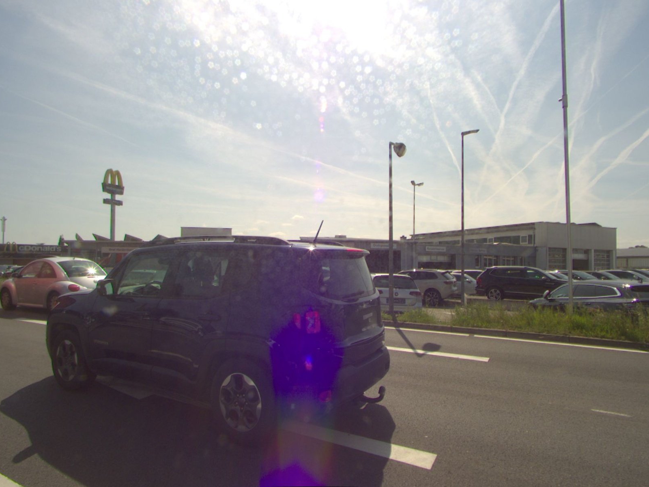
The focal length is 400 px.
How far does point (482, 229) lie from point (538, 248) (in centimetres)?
1052

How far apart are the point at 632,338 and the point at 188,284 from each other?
289 inches

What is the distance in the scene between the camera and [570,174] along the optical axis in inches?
348

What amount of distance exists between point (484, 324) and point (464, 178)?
13092 mm

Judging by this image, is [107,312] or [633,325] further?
[633,325]

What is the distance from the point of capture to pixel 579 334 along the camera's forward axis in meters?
7.32

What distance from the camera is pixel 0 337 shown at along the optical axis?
7.13m

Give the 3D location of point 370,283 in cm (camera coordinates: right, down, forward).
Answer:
(43, 36, 376)

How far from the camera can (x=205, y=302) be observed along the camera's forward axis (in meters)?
3.35

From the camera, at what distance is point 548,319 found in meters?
7.83

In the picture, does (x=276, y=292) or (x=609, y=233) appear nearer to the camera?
(x=276, y=292)

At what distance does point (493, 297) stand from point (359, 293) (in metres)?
17.7

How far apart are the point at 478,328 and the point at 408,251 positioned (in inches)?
1281

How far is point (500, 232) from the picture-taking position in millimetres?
53455

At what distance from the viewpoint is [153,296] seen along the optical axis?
3809mm

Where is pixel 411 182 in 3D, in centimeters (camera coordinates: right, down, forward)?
(853, -585, 3996)

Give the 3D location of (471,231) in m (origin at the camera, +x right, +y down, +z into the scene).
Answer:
(21.76, -1.68, 59.98)

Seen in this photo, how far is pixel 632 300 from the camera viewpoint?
8.65 meters

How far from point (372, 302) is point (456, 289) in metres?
17.7

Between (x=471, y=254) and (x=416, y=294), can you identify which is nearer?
(x=416, y=294)

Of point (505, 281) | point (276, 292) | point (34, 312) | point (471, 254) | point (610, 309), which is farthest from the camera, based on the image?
point (471, 254)

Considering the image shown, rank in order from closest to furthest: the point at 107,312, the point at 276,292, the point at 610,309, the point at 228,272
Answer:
the point at 276,292 → the point at 228,272 → the point at 107,312 → the point at 610,309

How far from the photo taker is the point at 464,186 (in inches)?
777
